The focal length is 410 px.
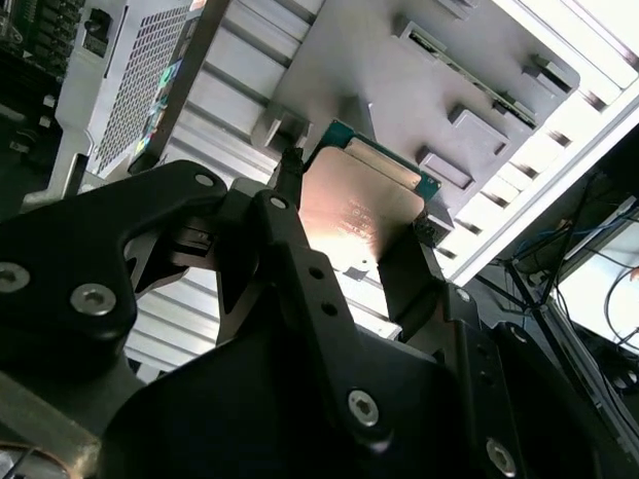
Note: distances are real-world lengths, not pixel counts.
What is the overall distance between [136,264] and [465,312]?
0.274 feet

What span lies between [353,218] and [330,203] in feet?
0.036

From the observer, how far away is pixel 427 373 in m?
0.085

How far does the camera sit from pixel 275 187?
127 mm

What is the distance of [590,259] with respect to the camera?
133.7 centimetres

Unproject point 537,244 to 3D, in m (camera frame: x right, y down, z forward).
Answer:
(0.753, 0.016, 1.403)

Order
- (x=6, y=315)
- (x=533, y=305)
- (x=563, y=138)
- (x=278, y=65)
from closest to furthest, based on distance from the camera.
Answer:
(x=6, y=315) → (x=278, y=65) → (x=563, y=138) → (x=533, y=305)

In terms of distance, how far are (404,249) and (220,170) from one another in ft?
0.982

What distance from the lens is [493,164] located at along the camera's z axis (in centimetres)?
38.8

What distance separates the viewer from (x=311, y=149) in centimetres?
38.5

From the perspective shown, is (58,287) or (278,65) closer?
(58,287)

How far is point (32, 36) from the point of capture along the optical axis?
319 millimetres

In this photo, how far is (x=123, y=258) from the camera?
2.90 inches

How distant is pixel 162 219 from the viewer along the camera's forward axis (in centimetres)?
8.8

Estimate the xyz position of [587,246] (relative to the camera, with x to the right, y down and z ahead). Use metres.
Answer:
(0.869, 0.022, 1.314)

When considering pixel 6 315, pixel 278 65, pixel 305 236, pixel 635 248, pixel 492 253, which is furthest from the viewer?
pixel 635 248

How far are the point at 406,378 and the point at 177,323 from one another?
500mm

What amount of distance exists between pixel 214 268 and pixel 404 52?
0.969 feet

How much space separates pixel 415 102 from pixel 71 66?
265 mm

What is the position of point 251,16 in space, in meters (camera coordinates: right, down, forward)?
(-0.055, -0.181, 0.328)

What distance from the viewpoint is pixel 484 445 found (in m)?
0.068

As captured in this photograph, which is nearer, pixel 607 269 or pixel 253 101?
pixel 253 101
